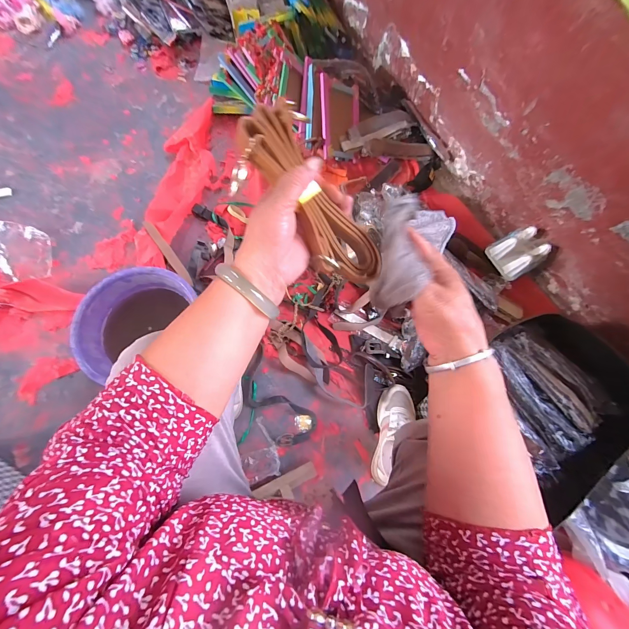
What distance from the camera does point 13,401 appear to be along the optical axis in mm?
747

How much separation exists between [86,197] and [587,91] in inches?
51.72

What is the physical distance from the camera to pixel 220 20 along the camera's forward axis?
106.3 cm

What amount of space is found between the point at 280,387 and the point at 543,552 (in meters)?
0.61

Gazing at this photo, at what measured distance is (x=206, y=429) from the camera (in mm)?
278

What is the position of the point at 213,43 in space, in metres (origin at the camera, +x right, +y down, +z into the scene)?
(-0.379, -1.017, 1.101)

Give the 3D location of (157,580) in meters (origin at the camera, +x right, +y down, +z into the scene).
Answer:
(-0.102, 0.172, 0.190)

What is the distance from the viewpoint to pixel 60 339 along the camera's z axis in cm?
78.8

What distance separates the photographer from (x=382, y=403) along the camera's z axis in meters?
0.78

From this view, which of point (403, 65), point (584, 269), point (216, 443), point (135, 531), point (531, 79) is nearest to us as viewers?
point (135, 531)

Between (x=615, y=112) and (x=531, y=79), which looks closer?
(x=615, y=112)

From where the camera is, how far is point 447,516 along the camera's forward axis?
0.890 feet

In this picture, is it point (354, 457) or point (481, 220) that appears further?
point (481, 220)

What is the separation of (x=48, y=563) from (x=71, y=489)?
1.86 inches

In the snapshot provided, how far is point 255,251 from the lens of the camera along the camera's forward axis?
0.877ft

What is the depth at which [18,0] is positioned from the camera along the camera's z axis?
1032 millimetres

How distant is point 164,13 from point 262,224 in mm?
1332

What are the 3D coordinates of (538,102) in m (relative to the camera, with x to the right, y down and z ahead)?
(0.547, -0.518, 0.716)

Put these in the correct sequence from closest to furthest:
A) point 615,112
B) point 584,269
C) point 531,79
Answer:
point 615,112, point 531,79, point 584,269

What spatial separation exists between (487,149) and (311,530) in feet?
3.51

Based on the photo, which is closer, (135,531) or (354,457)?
(135,531)

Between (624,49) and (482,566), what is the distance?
89.8cm

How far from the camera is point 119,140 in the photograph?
3.170 ft
